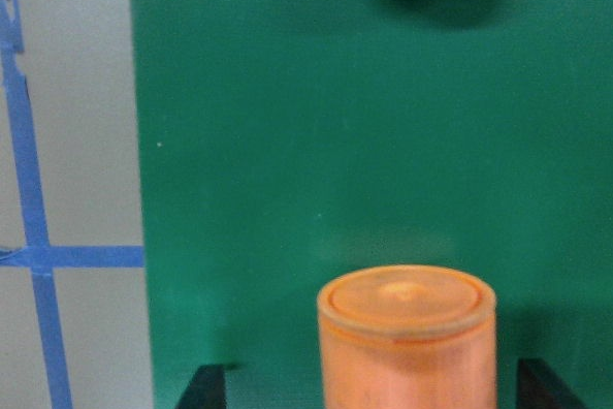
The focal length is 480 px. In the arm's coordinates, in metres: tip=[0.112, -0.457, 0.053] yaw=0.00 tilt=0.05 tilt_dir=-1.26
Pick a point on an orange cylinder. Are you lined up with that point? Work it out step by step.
Orange cylinder: at (406, 355)
Where the gripper would land: (367, 372)
Offset right in the image ≈ 0.007 m
Offset up in the image ≈ 0.023 m
Image right, in the arm's axes = (cos(yaw), sin(yaw)) = (cos(0.00), sin(0.00)) = (1.000, 0.000)
Image up, in the arm's axes = (-sin(yaw), cos(yaw)) = (0.000, 1.000)
Move = offset right × image right + offset up × image up = 0.007 × (1.000, 0.000) + 0.023 × (0.000, 1.000) = (0.007, 0.023) m
Goal = tip + move = (0.112, -0.457) + (0.007, 0.023) = (0.119, -0.434) m
Length of the move = √(0.007² + 0.023²) = 0.024 m
Lined up (within 0.02 m)? 0.024 ≥ 0.02, so no
